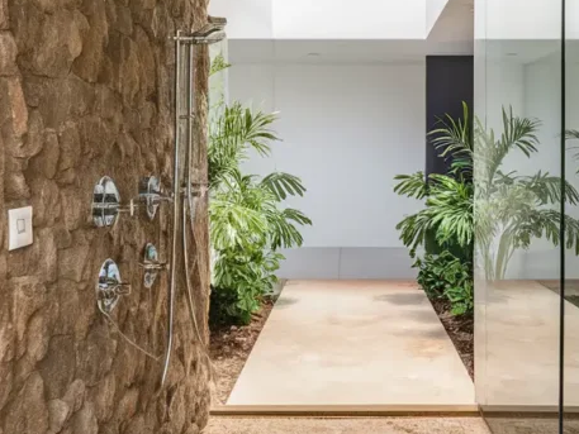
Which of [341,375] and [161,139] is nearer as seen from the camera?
[161,139]

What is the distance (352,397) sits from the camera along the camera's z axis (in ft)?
13.0

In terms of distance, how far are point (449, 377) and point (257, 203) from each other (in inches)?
69.0

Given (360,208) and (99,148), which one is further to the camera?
(360,208)

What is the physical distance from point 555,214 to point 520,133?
0.58 meters

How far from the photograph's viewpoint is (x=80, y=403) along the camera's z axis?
213 centimetres

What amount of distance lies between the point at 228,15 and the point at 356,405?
2422 millimetres

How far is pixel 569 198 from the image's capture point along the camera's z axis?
2314 mm

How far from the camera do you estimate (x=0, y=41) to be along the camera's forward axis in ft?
5.43

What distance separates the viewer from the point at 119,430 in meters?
2.48

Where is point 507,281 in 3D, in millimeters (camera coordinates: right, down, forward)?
(893, 264, 3150)

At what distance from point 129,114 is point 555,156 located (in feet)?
4.56

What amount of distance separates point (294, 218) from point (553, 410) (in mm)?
3472

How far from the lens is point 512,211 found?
10.1 feet

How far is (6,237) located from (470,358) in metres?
3.59

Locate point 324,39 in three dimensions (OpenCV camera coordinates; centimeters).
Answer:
(28, -138, 603)

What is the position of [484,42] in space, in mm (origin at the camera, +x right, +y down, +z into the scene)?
(932, -834, 3641)

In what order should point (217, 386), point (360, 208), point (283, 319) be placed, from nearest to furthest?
point (217, 386), point (283, 319), point (360, 208)

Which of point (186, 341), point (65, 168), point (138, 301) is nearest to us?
point (65, 168)

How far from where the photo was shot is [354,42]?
6.16 meters

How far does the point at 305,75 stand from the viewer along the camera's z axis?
6.67 metres

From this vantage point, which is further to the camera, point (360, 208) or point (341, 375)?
point (360, 208)

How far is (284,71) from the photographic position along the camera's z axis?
6.50m
